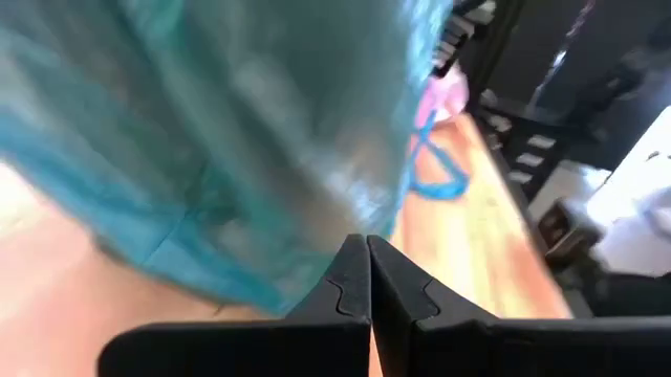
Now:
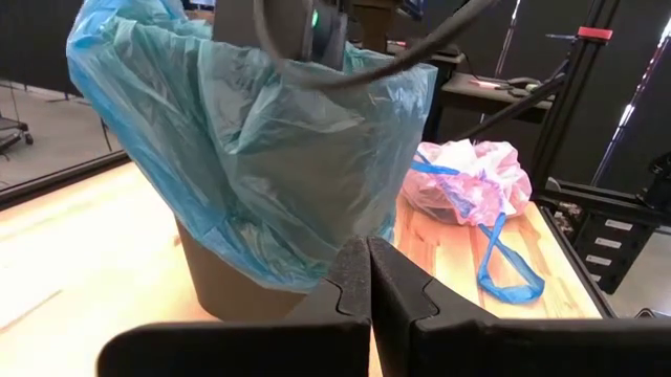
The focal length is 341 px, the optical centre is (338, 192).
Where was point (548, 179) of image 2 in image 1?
[484, 93]
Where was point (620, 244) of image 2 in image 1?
[541, 160]
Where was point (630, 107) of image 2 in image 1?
[564, 46]
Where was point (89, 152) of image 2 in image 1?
out of view
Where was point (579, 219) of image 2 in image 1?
[508, 135]
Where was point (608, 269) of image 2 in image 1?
[528, 184]
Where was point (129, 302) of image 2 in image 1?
out of view
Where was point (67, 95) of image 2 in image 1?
out of view
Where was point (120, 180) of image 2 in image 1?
out of view
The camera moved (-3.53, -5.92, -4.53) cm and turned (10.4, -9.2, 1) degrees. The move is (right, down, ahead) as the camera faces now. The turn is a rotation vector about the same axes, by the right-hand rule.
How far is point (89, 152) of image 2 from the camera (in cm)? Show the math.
Match in image 1: out of view, so can't triangulate
Depth ~ 265.3 cm
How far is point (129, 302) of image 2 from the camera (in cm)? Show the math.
Match in image 1: out of view, so can't triangulate
Depth ~ 32.6 cm
